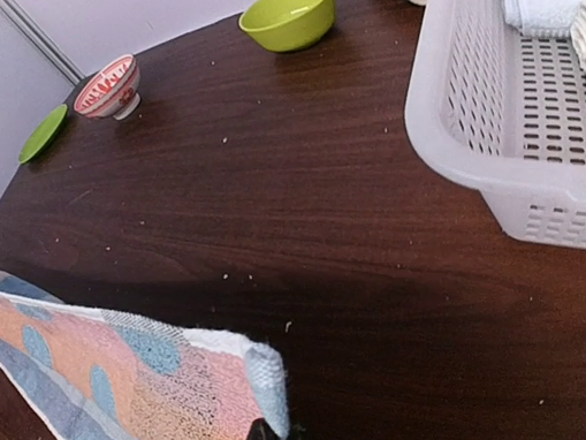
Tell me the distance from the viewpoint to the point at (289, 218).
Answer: 28.1cm
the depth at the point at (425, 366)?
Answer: 18.6cm
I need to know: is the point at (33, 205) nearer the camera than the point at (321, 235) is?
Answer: no
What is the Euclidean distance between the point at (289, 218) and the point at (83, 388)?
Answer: 21.0cm
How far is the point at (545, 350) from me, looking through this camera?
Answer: 16.2cm
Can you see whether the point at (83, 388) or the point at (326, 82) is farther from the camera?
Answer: the point at (326, 82)
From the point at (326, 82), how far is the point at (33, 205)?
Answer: 48.0cm
